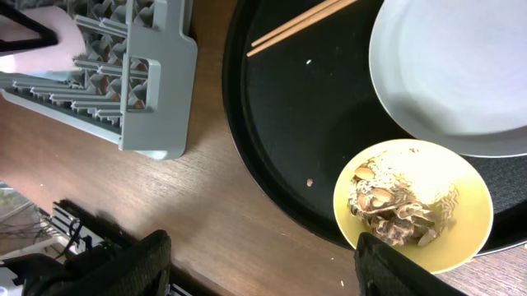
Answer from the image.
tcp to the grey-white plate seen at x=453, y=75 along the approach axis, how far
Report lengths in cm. Around 17.3 centimetres.
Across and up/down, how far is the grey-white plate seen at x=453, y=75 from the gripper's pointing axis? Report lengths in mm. 172 millimetres right, then 31 millimetres up.
